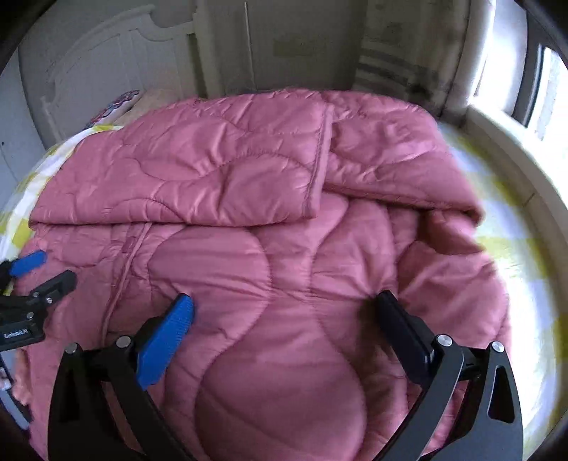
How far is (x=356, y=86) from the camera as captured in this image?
25.62 inches

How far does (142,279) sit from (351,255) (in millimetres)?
144

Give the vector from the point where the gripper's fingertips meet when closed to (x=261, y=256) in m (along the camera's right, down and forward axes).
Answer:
(-0.016, -0.023, 0.007)

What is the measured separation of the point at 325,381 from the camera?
9.3 cm

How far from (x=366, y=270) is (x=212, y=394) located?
0.379 feet

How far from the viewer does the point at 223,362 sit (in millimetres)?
100

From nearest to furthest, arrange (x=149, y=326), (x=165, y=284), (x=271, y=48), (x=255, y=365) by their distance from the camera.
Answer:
(x=149, y=326)
(x=255, y=365)
(x=165, y=284)
(x=271, y=48)

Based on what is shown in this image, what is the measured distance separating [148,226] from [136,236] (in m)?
0.014

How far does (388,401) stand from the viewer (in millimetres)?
78

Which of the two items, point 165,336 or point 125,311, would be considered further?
point 125,311

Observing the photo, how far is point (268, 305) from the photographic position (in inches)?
4.74

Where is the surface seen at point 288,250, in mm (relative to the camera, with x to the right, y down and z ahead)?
(2, 10, 136)

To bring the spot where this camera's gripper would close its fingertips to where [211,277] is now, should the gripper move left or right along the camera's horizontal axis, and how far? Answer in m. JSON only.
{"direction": "left", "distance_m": 0.046}

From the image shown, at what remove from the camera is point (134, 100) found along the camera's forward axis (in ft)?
2.223

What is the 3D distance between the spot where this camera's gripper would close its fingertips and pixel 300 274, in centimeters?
1.5

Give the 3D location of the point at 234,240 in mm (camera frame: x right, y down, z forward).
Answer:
(-34, 4, 144)

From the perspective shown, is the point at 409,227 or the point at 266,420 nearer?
the point at 266,420

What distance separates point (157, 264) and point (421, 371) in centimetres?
16.3

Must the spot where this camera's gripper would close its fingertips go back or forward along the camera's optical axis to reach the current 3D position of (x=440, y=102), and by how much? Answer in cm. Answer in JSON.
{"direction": "forward", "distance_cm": 19.3}

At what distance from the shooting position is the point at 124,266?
0.131 meters

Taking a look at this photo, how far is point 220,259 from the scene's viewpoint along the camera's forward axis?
0.134m

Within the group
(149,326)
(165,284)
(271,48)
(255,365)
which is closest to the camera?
(149,326)

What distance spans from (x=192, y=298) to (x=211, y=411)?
6.9 cm

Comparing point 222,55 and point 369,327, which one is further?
point 222,55

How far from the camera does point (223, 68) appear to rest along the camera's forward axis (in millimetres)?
769

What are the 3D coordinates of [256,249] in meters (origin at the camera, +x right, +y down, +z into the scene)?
(-0.018, 0.009, 0.139)

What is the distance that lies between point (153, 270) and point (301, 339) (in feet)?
0.353
